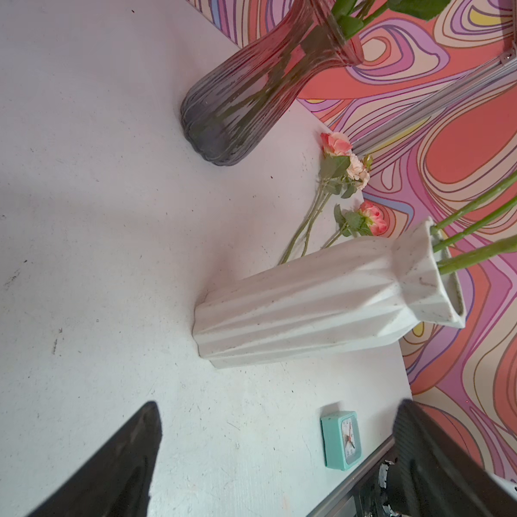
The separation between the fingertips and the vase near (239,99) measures 325 mm.
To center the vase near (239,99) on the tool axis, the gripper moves 40 mm left and 87 mm up.
